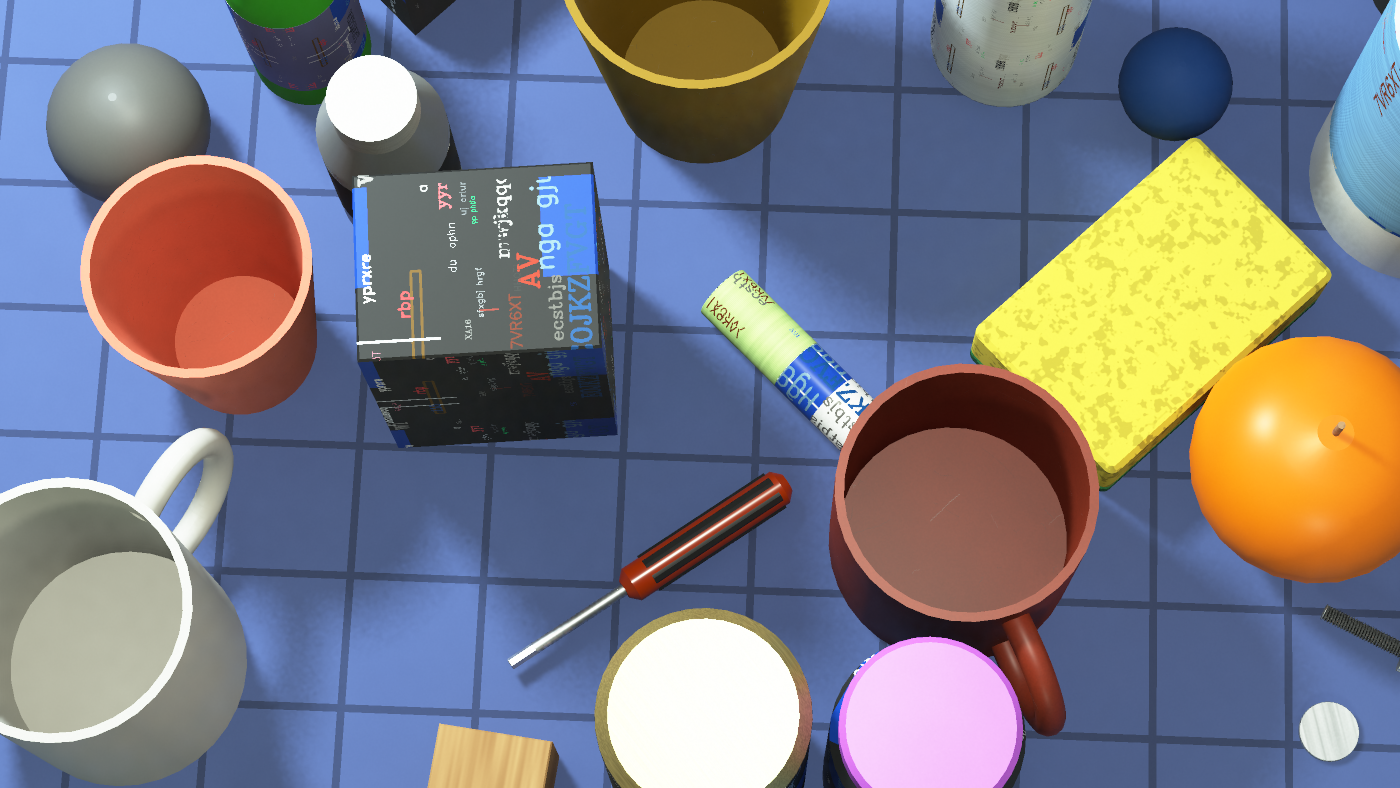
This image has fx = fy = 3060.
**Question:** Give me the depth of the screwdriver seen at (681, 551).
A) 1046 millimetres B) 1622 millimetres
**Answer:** A

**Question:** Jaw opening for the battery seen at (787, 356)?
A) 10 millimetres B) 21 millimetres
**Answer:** B

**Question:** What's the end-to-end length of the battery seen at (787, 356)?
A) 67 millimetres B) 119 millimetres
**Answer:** A

